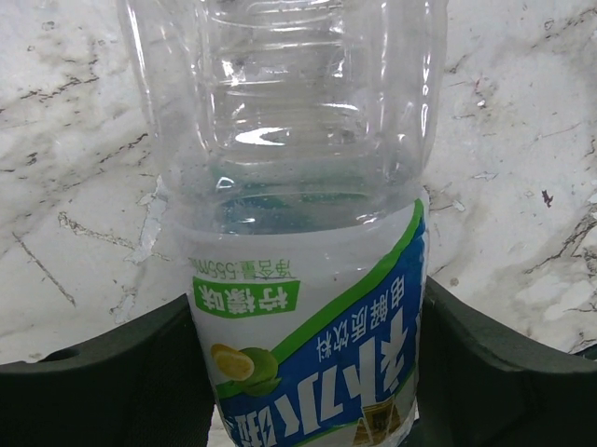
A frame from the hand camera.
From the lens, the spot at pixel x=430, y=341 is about 11cm away.
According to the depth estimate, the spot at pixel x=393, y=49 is 14cm from the camera.
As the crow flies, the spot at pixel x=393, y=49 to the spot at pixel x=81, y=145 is 11cm.
